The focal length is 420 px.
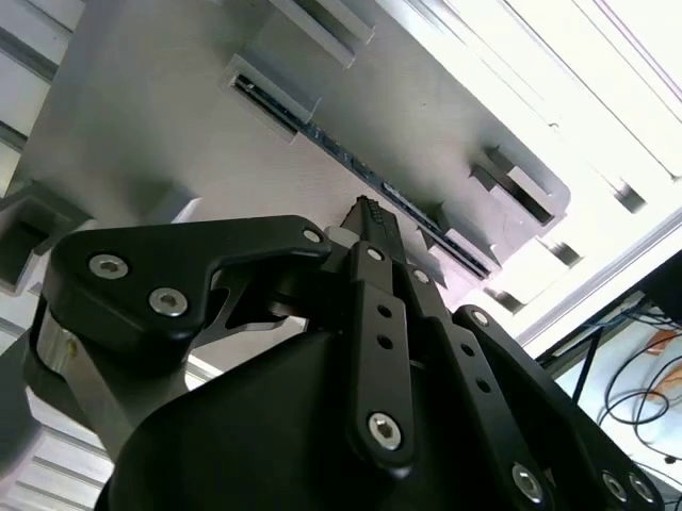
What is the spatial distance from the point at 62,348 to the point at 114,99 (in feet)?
0.467

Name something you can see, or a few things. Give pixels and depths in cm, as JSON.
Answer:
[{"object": "tray", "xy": [160, 128], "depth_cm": 18.8}]

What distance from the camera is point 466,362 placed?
9.2cm

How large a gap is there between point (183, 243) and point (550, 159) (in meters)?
0.175

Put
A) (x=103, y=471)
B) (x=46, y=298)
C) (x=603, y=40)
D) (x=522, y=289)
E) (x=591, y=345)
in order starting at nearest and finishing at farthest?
1. (x=46, y=298)
2. (x=603, y=40)
3. (x=522, y=289)
4. (x=103, y=471)
5. (x=591, y=345)

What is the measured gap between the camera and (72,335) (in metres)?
0.074

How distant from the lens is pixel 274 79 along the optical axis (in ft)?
0.569

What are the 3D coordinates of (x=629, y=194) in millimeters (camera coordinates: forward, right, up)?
(207, 143, 29)

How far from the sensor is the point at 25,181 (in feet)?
0.661

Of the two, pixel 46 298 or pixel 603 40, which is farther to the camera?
pixel 603 40

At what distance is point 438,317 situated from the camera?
107 mm

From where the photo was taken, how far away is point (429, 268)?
0.713ft

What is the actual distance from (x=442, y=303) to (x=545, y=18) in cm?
13.1

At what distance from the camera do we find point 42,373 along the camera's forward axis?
84mm

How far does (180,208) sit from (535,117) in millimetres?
165

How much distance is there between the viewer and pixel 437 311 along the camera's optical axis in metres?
0.115

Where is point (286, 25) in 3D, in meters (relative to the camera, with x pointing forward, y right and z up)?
(0.166, -0.021, 0.090)

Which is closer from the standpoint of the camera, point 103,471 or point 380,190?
point 380,190
